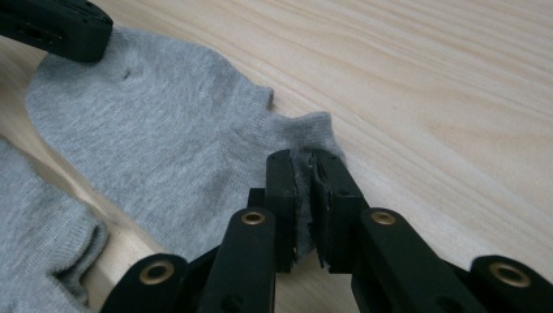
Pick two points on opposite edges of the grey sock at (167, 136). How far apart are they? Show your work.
Actual span ≈ 7.2 cm
Endpoints: (112, 200), (230, 64)
Apparent span = √((230 - 112)² + (200 - 64)²) = 180 px
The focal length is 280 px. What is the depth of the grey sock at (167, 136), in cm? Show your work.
Depth = focal length · actual span / apparent span = 280 · 7.2 / 180 = 11.2 cm
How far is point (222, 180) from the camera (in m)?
0.10
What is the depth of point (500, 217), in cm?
10.5
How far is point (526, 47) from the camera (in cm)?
13.9
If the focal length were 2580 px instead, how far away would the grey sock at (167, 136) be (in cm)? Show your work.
Depth = focal length · actual span / apparent span = 2580 · 7.2 / 180 = 103.2 cm
